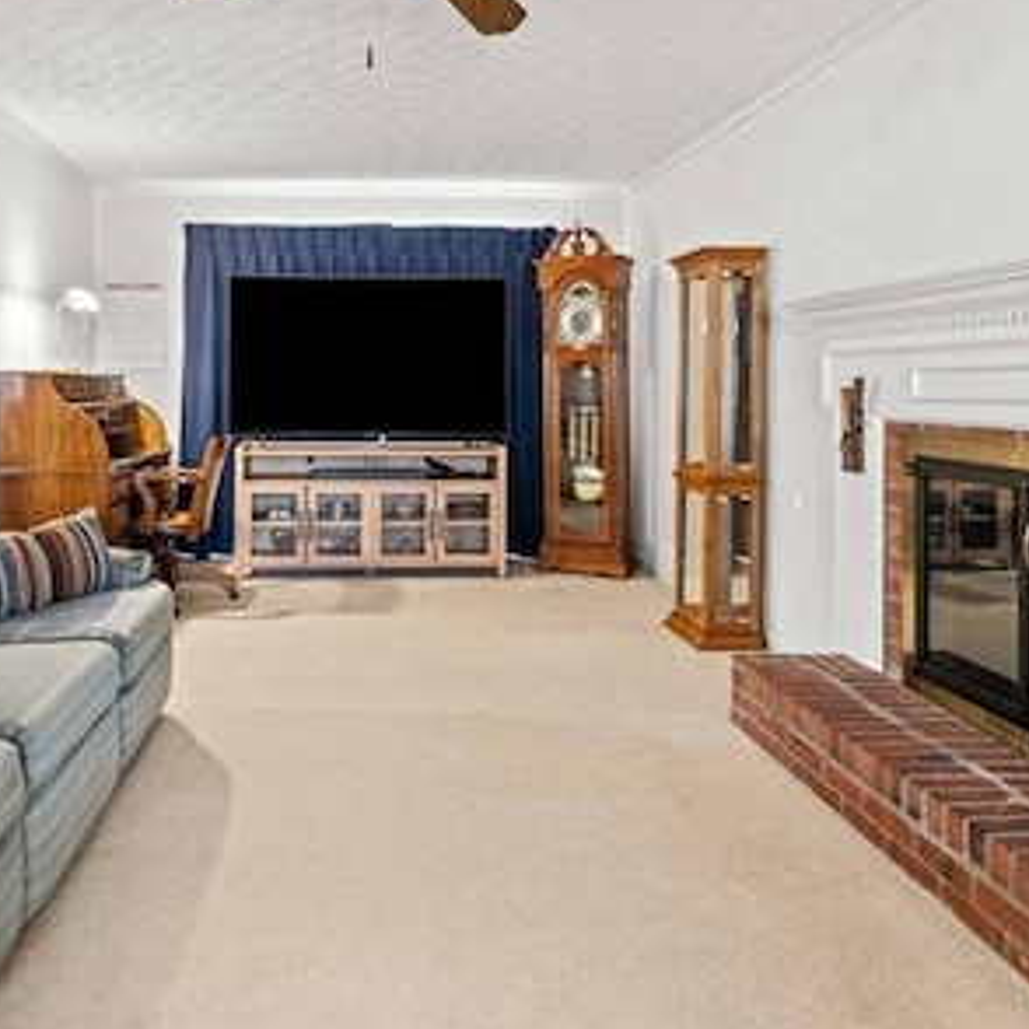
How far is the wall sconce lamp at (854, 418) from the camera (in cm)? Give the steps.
Opposite edges: (854, 376), (852, 473)
Physical span ≈ 34.4 cm
Span in the image = √((854 - 852)² + (473 - 376)²) = 97 px
Focal length ≈ 1020 px
Distance from the camera = focal length × physical span / span in the image = 1020 × 34.4 / 97 = 361.7 cm
